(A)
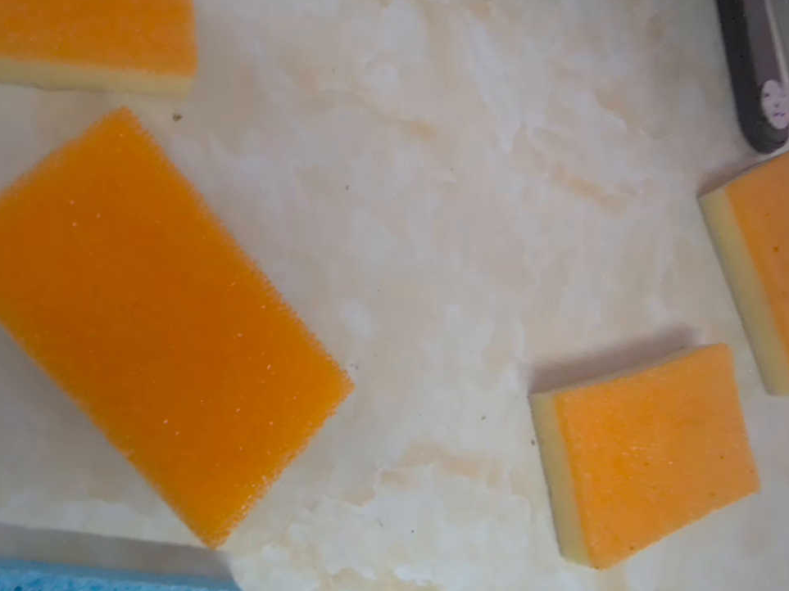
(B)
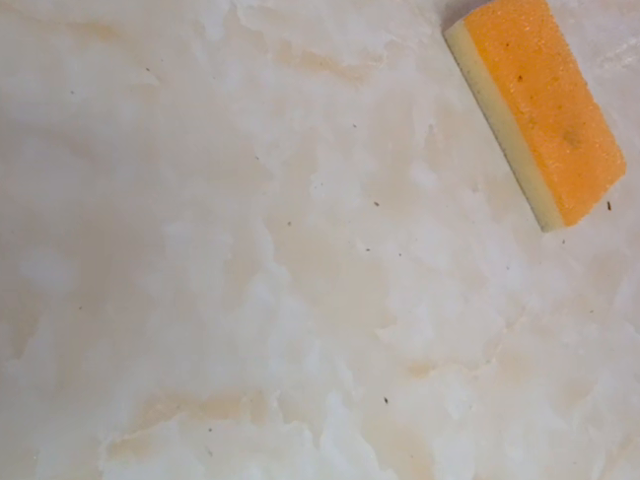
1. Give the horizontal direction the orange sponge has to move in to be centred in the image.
left
